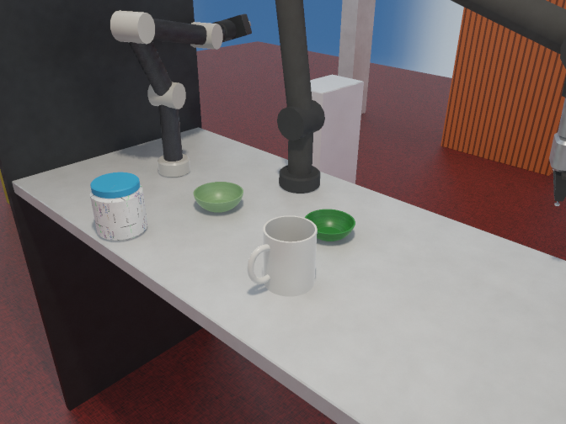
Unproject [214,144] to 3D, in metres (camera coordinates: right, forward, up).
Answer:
(-0.183, 1.348, 0.181)

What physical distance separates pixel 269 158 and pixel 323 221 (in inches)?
14.12

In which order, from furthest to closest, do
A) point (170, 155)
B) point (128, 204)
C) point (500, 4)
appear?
point (170, 155) > point (128, 204) > point (500, 4)

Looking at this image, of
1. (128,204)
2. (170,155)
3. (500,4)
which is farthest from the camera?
(170,155)

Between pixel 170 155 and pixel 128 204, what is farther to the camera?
pixel 170 155

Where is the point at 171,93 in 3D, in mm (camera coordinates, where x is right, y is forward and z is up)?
(-234, 1063, 248)

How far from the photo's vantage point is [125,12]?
3.079 feet

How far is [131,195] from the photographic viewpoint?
2.905 feet

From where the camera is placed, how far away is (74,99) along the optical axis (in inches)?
46.14

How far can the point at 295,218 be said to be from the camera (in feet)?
2.616

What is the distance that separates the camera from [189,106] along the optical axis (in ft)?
4.650

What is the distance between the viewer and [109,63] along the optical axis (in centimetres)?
120.5

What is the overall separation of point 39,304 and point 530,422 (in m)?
1.155

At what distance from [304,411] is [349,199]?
731 mm

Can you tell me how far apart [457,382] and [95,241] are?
25.65 inches

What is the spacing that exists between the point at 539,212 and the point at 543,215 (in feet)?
0.120

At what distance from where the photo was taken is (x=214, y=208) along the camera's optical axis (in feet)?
3.214

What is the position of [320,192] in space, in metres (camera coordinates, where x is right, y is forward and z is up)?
(0.082, 1.097, 0.043)

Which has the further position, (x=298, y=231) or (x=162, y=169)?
(x=162, y=169)

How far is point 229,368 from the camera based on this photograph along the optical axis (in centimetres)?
161.1

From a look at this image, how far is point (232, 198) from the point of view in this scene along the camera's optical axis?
104.6 cm

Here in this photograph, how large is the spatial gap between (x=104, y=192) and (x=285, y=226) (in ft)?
1.043

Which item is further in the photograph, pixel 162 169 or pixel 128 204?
pixel 162 169
